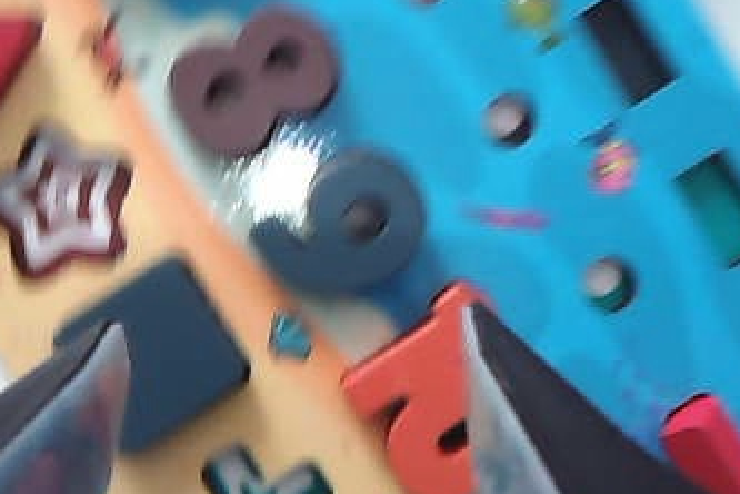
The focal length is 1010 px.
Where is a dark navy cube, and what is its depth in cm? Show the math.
Pixel: (170, 348)
Endpoints: (113, 293), (194, 418)
Size in the image = sqrt((194 - 113)**2 + (418 - 293)**2) = 149 px
Real size ~ 3.1 cm
Depth = focal length * real size / size in the image = 1010 * 3.1 / 149 = 21.0 cm
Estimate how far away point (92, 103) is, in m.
0.221
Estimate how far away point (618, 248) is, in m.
0.222
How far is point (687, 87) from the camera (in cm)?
22.2
